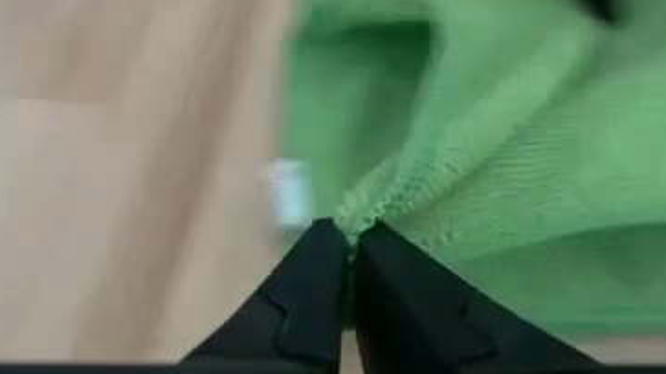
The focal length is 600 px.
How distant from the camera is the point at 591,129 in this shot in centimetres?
19.5

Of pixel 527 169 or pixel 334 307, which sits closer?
pixel 334 307

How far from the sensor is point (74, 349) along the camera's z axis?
180 mm

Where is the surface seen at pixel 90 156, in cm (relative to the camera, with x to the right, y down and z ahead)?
(-8.8, -1.1, 21.0)

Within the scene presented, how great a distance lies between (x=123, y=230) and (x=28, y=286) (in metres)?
0.035

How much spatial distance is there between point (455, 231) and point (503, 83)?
0.055 metres

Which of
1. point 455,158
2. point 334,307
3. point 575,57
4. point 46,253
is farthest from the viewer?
point 575,57

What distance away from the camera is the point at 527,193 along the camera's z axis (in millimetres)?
182

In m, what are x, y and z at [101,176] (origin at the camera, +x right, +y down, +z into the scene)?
(-0.083, -0.004, 0.207)

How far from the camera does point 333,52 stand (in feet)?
0.755

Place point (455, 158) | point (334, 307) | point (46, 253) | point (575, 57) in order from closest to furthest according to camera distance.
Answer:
point (334, 307), point (455, 158), point (46, 253), point (575, 57)

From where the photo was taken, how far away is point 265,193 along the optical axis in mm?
206

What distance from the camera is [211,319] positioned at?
0.186 metres

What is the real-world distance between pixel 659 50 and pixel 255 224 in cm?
16.2

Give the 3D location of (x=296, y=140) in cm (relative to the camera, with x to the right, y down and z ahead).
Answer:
(-1.3, -1.7, 21.2)

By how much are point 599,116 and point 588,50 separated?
40mm

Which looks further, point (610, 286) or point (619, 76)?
point (619, 76)

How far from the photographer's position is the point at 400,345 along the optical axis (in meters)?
0.076

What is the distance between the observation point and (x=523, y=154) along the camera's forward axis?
0.189m

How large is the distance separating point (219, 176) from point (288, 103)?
0.125ft

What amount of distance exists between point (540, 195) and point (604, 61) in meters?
0.078

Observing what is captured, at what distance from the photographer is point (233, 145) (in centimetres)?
21.4
